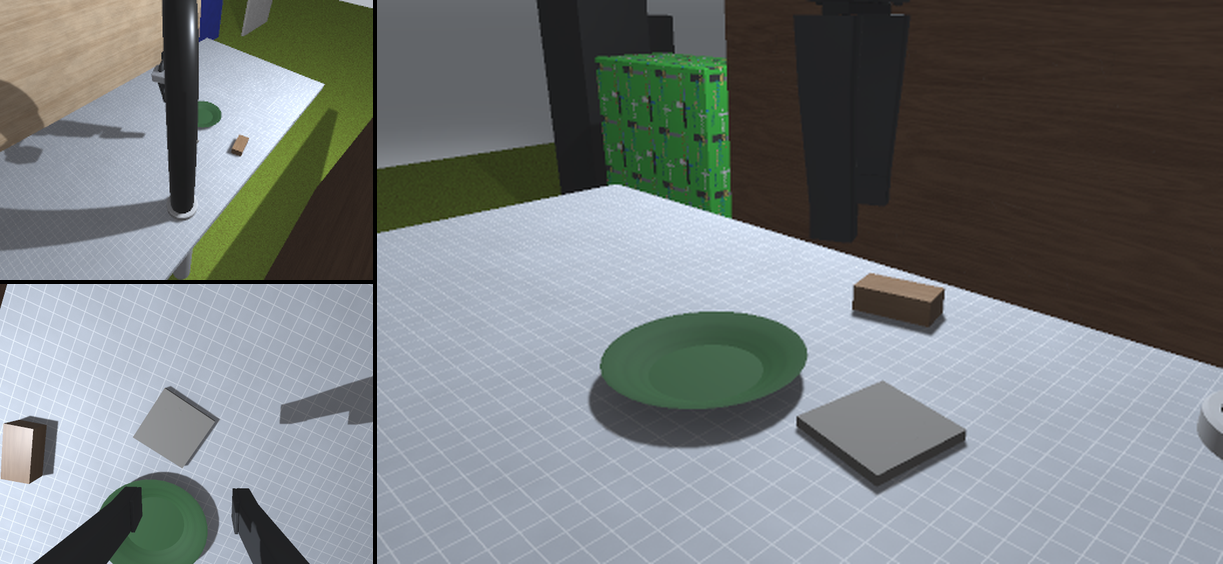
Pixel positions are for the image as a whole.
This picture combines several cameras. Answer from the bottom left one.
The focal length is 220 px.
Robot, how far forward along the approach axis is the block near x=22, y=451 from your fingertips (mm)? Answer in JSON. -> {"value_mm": 131}
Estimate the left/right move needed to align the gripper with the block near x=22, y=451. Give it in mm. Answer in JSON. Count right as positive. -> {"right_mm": -224}
